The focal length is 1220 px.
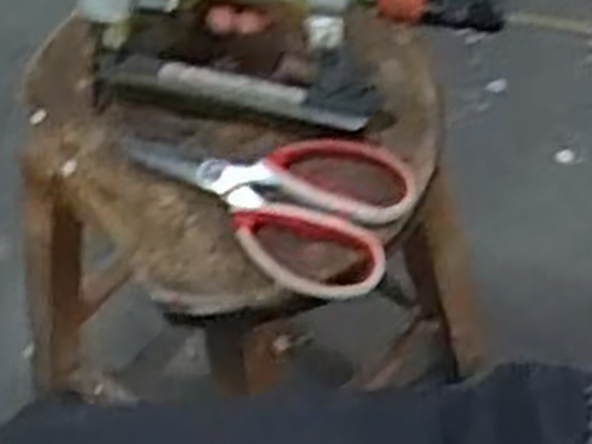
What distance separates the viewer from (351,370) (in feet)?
3.583

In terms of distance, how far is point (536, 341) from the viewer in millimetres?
1130

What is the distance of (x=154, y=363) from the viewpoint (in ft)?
3.711

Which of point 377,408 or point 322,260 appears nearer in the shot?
point 377,408

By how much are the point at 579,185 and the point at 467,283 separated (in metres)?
0.180

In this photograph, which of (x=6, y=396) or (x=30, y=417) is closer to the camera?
(x=30, y=417)

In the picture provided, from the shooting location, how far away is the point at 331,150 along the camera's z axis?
73.4 centimetres

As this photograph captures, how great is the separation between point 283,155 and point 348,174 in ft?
0.134

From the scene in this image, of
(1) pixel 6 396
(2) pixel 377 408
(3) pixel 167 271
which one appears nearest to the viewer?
(2) pixel 377 408

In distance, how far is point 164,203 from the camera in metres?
0.726

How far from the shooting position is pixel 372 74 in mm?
770

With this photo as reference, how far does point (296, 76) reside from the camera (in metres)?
0.750

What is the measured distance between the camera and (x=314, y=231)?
719 mm

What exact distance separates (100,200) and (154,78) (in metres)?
0.083

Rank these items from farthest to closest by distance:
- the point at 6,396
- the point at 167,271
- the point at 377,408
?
the point at 6,396, the point at 167,271, the point at 377,408

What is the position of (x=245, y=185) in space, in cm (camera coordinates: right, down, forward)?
(-3.0, -2.2, 72.9)

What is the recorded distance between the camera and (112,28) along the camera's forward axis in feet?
2.428

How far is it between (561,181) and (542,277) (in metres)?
0.122

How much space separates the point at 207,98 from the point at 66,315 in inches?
12.90

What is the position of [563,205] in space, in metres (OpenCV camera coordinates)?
(0.262, -0.017, 1.221)

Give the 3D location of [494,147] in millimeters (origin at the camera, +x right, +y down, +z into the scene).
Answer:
(201, -76, 1250)

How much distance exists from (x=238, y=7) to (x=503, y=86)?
589mm

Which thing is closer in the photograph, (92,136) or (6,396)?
(92,136)
